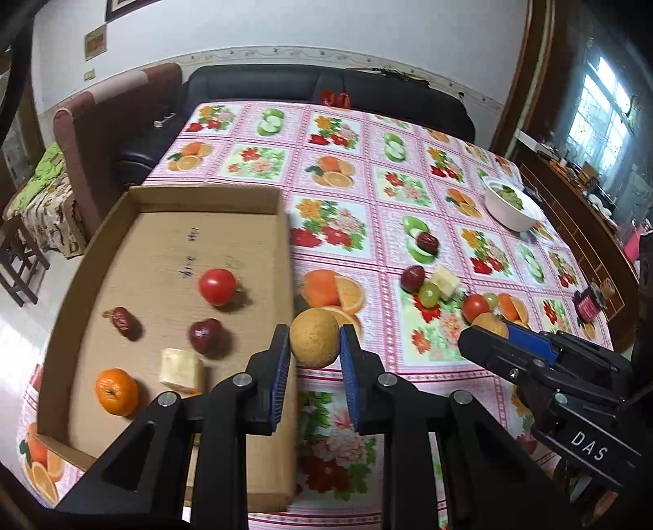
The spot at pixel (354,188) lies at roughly 361mm from the camera.
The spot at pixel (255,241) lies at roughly 268mm from the camera.
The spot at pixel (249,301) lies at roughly 218mm from the camera.
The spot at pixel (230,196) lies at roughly 277mm from the camera.
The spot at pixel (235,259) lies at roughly 246mm from the camera.
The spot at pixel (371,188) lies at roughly 372mm from the camera.
